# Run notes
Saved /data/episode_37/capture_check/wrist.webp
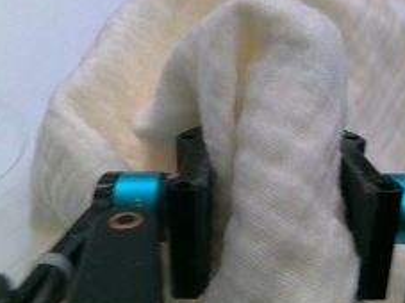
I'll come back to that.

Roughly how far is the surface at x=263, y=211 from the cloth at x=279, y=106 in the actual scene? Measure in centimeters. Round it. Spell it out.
two centimetres
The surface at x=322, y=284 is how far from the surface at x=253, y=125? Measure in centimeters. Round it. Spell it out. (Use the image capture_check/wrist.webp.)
three centimetres
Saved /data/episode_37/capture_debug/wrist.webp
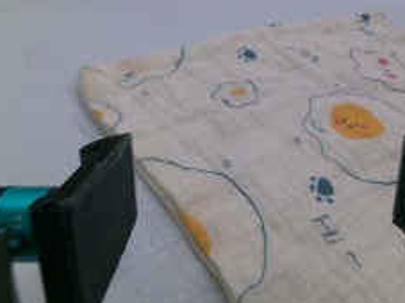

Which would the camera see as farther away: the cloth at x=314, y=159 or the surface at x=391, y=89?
the surface at x=391, y=89
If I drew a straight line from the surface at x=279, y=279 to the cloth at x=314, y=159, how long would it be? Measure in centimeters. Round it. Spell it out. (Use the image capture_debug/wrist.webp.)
eight centimetres
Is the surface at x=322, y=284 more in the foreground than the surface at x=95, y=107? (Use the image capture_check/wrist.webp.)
yes
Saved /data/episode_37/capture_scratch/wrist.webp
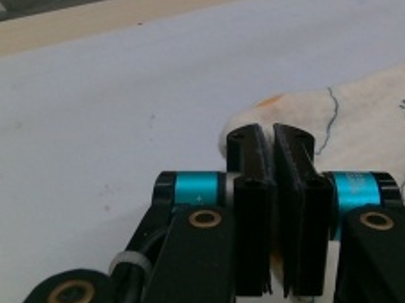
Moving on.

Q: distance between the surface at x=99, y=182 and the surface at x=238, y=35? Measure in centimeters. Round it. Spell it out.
sixteen centimetres
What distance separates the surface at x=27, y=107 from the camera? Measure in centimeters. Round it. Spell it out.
twenty-two centimetres
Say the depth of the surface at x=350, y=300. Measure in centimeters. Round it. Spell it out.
seven centimetres
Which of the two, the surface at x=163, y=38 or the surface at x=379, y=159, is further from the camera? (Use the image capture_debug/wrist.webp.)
the surface at x=163, y=38
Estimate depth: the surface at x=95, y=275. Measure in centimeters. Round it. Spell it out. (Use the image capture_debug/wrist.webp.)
eight centimetres
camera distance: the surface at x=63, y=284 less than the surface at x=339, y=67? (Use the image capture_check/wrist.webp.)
yes
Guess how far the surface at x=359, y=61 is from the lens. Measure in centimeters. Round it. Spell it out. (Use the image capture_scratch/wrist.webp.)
twenty-seven centimetres
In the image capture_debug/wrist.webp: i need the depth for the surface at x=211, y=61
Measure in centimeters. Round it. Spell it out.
twenty-seven centimetres
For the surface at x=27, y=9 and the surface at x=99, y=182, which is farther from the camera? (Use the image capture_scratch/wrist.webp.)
the surface at x=27, y=9
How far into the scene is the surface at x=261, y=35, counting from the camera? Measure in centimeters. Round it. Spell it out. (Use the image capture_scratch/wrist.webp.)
twenty-nine centimetres
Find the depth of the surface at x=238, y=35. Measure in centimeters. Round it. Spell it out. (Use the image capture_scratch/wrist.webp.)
twenty-nine centimetres
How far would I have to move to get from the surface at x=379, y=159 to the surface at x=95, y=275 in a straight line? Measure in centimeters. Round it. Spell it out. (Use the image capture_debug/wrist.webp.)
nineteen centimetres
